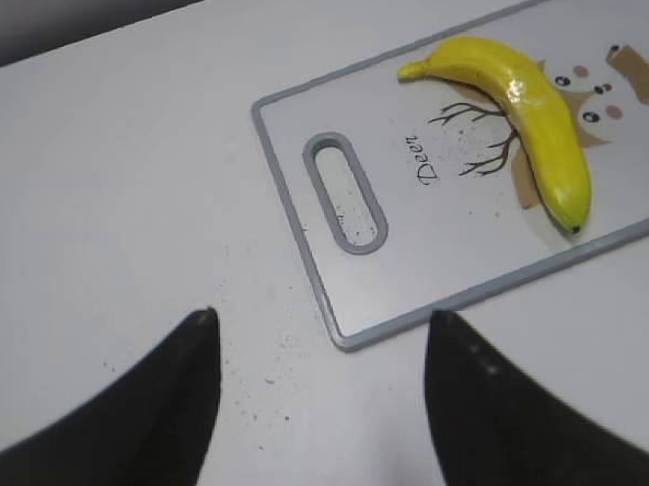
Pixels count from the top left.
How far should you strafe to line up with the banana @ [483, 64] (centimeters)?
right by 12.5 centimeters
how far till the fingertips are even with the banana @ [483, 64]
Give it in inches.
12.6 inches
